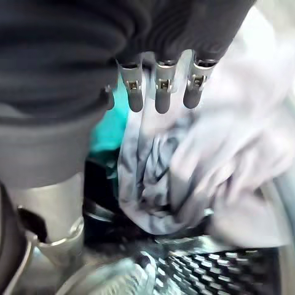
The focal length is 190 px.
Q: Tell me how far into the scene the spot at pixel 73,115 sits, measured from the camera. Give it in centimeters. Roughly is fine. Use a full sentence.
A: The depth of the spot at pixel 73,115 is 6 cm.
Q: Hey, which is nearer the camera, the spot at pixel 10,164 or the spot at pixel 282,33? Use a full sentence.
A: The nearer to the camera, of the spot at pixel 10,164 and the spot at pixel 282,33, is the spot at pixel 10,164.
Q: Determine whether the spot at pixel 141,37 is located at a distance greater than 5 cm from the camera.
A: yes
